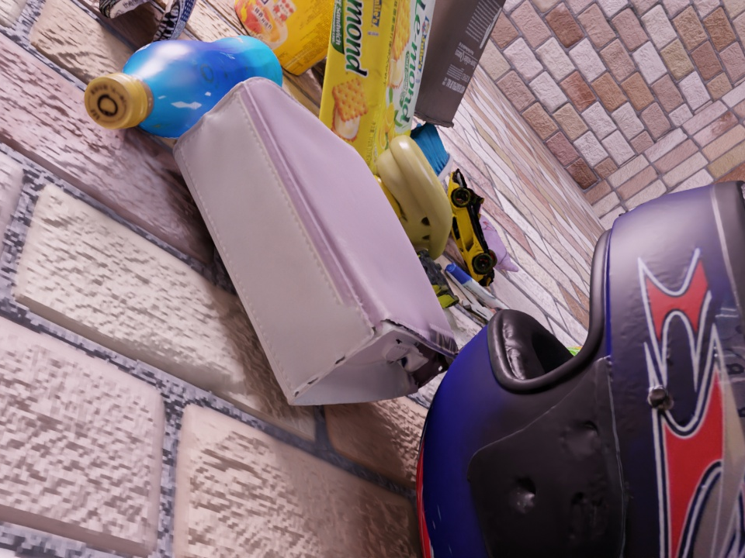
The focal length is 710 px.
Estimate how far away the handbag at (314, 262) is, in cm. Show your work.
Edge pixels: (238, 84), (385, 400)
Actual span across the view ≈ 23.3 cm
Span in the image = √((385 - 238)² + (400 - 84)²) = 349 px
Depth = focal length × actual span / span in the image = 710 × 23.3 / 349 = 47.4 cm
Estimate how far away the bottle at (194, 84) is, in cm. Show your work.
Edge pixels: (97, 123), (261, 41)
Actual span across the view ≈ 12.9 cm
Span in the image = √((261 - 97)² + (123 - 41)²) = 183 px
Depth = focal length × actual span / span in the image = 710 × 12.9 / 183 = 50.0 cm
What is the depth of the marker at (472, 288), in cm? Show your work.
Edge pixels: (447, 264), (500, 308)
Actual span across the view ≈ 8.6 cm
Span in the image = √((500 - 447)² + (308 - 264)²) = 69 px
Depth = focal length × actual span / span in the image = 710 × 8.6 / 69 = 88.5 cm
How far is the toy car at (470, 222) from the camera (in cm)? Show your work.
Edge pixels: (456, 168), (483, 286)
Actual span across the view ≈ 15.3 cm
Span in the image = √((483 - 456)² + (286 - 168)²) = 121 px
Depth = focal length × actual span / span in the image = 710 × 15.3 / 121 = 89.8 cm
